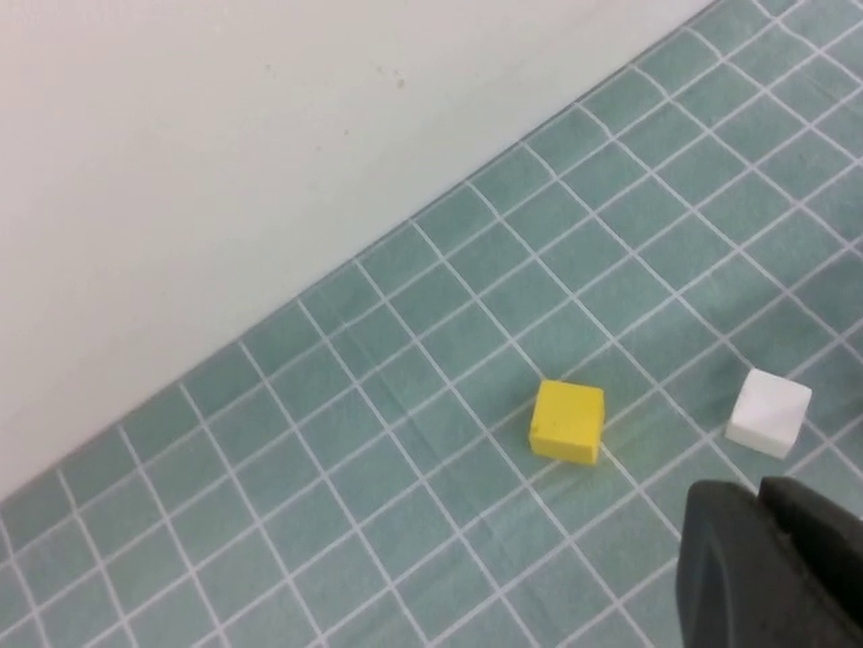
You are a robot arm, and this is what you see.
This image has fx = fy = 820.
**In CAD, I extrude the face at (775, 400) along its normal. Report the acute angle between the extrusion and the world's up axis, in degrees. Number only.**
1

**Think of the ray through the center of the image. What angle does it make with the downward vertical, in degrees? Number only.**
31

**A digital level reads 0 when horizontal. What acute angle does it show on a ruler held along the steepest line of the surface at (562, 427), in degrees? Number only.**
1

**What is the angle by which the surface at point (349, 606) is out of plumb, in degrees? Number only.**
90

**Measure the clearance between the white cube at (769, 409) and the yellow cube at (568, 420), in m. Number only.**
0.06

